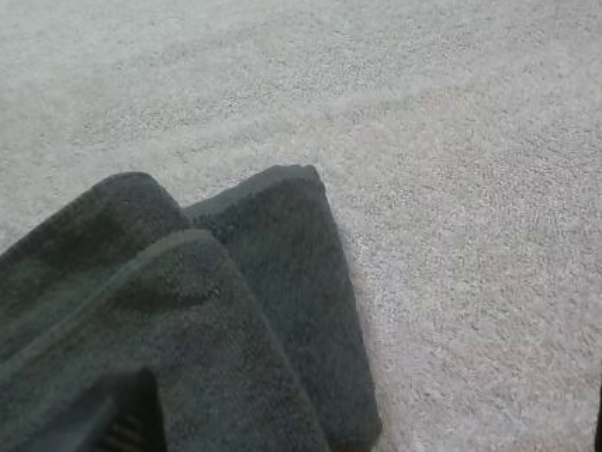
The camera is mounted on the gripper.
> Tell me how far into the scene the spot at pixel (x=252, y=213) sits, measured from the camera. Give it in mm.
approx. 319 mm
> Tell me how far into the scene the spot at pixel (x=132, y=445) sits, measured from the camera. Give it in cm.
approx. 9.6 cm
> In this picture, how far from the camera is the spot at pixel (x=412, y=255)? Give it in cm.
approx. 32.3 cm
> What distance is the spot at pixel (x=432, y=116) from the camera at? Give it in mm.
approx. 372 mm
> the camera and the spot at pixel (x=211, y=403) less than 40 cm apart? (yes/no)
yes
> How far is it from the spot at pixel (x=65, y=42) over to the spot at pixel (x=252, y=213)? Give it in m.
approx. 0.203 m
